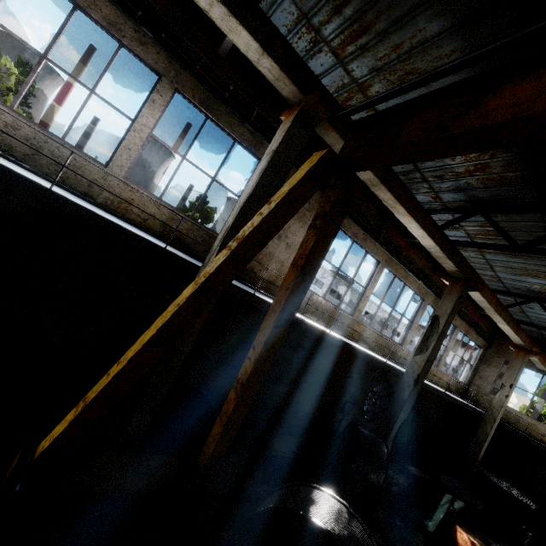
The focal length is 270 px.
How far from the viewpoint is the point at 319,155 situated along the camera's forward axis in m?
3.74

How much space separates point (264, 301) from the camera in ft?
20.6

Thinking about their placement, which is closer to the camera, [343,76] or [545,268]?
[343,76]

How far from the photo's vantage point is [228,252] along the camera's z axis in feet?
12.3

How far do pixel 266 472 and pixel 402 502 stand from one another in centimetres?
544

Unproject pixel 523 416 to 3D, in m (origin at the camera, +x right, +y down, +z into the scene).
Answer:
(14.28, 8.20, 15.57)

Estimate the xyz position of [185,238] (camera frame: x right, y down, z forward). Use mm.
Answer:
(-2427, -959, 7578)

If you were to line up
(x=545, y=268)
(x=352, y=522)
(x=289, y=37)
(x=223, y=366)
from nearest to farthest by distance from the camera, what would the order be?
(x=352, y=522), (x=289, y=37), (x=223, y=366), (x=545, y=268)

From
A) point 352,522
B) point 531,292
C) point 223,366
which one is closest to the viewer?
point 352,522

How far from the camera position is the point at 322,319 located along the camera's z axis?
10602 mm

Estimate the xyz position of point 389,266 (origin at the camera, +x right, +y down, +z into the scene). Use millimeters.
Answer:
(5055, -278, 11852)

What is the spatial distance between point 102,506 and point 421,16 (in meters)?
9.64

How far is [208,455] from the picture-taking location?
198 inches

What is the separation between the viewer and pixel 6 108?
17.9 ft

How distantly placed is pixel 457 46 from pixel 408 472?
614 inches

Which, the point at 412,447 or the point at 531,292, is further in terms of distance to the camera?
the point at 412,447

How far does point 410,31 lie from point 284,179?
3422 millimetres

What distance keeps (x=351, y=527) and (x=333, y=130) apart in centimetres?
662

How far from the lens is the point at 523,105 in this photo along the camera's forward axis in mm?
2254

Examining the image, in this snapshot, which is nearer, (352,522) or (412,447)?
(352,522)

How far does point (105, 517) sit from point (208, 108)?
8.69m

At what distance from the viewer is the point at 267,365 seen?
471 centimetres

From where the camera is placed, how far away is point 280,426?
10.2 metres
